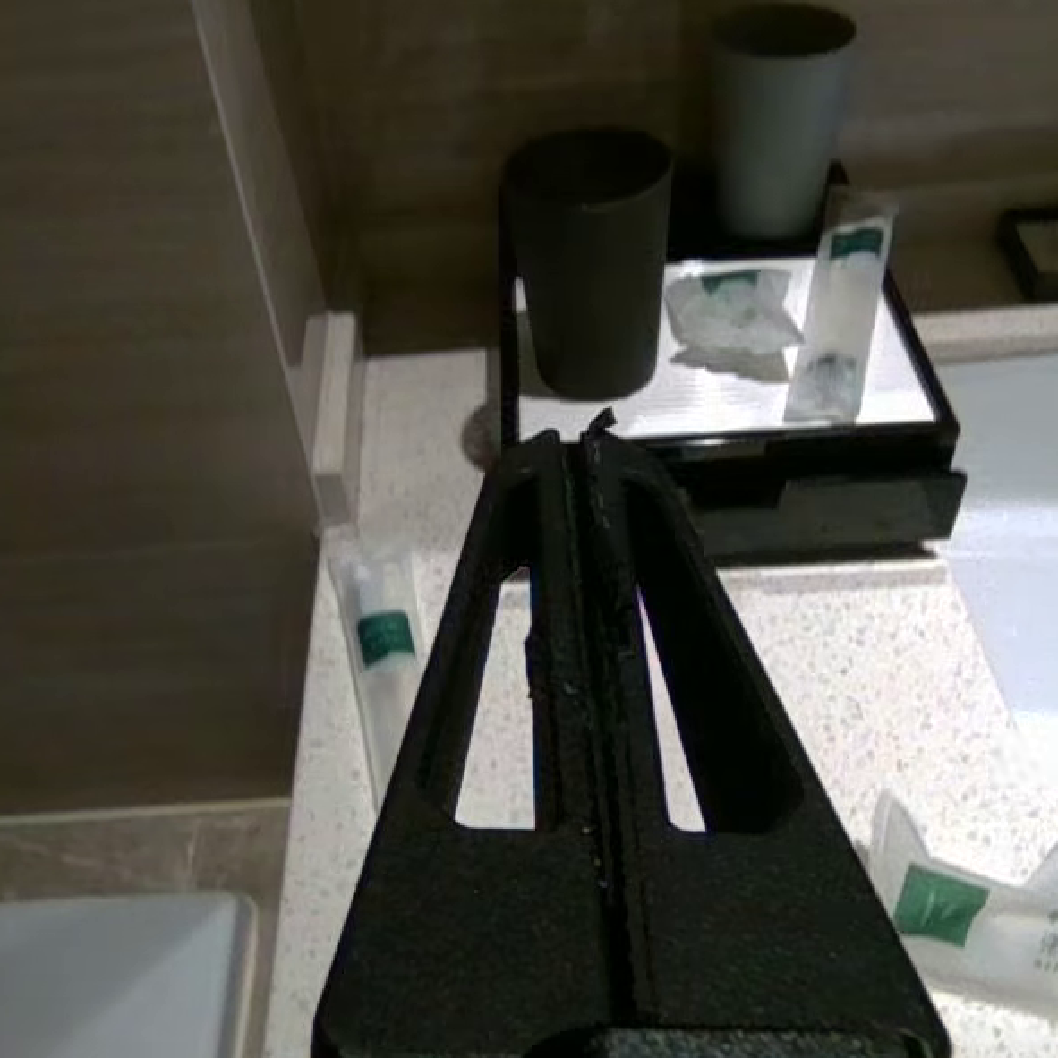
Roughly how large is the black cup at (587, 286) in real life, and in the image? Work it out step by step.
Physical size ≈ 12.5 cm
Edges: (587, 131), (587, 398)
Apparent size = 398 − 131 = 267 px
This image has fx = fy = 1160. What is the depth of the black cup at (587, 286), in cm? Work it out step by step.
Distance from the camera = focal length × physical size ÷ apparent size = 1160 × 12.5 ÷ 267 = 54.3 cm
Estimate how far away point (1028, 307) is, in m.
0.703
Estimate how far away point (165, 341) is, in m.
0.530
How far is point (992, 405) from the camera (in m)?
0.708
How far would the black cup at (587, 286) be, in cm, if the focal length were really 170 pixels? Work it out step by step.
Distance from the camera = focal length × physical size ÷ apparent size = 170 × 12.5 ÷ 267 = 8.0 cm
